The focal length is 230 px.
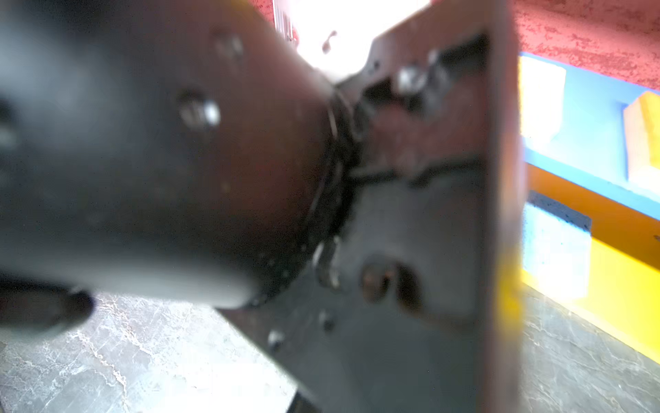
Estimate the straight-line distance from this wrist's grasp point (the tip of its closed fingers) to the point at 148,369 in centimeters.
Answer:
22.1

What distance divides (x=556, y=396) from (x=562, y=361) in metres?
0.035

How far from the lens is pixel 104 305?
0.792 feet

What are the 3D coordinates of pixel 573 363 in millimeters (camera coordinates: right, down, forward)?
(248, 152, 231)

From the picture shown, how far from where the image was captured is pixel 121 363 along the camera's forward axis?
21.4cm

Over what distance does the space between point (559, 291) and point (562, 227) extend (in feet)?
0.266

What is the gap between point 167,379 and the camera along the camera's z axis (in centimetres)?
20.9

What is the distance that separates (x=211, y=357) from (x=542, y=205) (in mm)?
431

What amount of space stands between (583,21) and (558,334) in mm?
423

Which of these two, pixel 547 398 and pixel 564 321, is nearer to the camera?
pixel 547 398

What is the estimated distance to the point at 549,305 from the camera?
262 millimetres

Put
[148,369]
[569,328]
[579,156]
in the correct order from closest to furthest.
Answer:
[579,156], [148,369], [569,328]

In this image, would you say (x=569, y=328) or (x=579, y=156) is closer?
(x=579, y=156)

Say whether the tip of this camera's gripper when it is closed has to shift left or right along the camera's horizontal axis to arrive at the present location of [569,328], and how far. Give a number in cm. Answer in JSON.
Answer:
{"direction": "right", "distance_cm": 26.4}

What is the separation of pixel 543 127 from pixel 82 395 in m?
0.453

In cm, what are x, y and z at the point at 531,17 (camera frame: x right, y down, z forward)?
(33.8, -28.1, 37.8)

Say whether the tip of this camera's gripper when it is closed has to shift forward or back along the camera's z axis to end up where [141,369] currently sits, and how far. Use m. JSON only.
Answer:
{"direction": "forward", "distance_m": 0.118}

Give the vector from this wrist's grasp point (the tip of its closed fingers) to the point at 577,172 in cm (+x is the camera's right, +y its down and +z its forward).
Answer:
(20.1, -7.1, 8.9)

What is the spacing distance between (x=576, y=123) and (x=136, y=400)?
45.8cm

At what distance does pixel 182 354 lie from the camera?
8.68 inches

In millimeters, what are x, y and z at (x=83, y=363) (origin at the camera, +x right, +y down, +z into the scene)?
(-223, 140, 213)

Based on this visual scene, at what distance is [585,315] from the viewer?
0.835ft

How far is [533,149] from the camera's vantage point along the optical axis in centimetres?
19.2

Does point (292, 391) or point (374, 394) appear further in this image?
point (292, 391)

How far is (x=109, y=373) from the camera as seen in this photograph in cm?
20.9

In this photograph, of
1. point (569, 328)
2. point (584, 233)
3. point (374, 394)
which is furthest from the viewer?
point (584, 233)

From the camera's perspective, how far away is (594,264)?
10.96 inches
